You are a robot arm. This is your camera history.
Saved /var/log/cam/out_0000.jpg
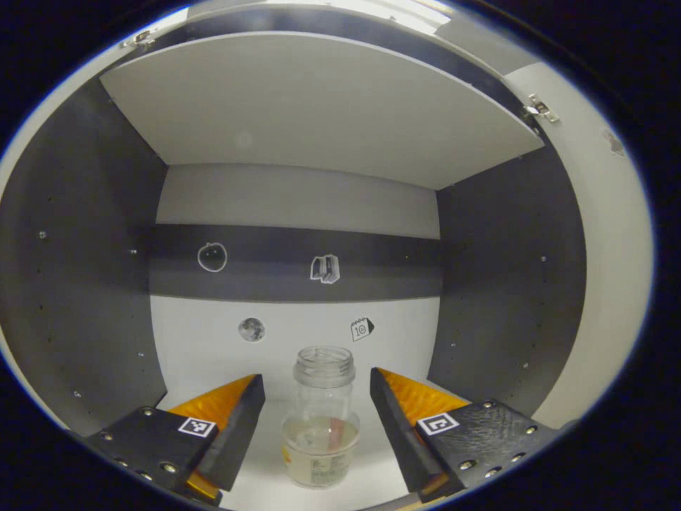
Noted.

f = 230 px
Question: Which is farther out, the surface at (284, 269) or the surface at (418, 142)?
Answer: surface at (284, 269)

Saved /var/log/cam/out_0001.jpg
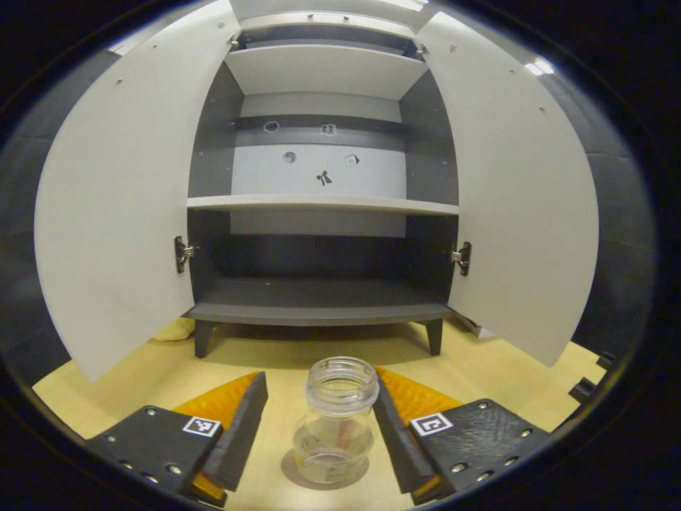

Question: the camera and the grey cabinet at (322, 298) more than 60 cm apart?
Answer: No.

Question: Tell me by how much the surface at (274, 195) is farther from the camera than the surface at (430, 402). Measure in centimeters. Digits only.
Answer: 21.8

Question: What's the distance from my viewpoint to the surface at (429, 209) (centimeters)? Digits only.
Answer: 34.9

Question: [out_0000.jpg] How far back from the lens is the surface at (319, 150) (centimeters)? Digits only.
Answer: 29.2

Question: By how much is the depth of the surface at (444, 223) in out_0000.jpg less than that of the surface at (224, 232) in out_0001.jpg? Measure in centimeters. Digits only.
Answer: 10.6

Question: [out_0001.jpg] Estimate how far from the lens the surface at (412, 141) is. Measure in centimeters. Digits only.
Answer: 55.5

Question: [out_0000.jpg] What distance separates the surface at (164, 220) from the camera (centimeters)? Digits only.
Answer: 26.9

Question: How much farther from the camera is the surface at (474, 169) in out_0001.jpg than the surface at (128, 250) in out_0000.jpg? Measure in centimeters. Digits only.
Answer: 11.9

